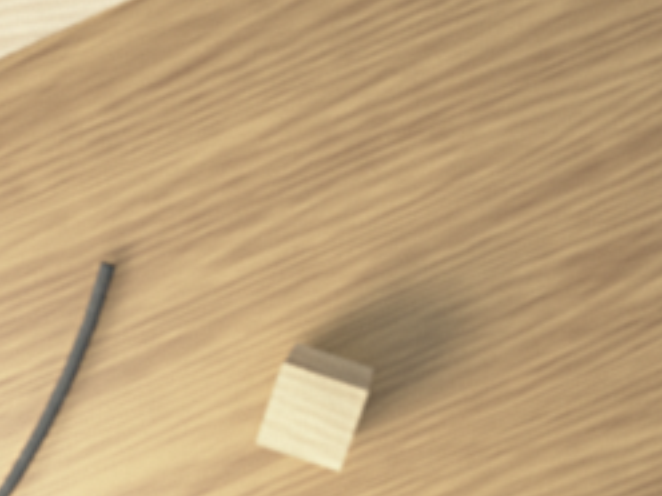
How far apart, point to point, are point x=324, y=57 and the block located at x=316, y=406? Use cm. 12.0 cm.
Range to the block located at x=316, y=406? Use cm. 30.0 cm.
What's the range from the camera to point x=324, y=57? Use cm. 31.5 cm.
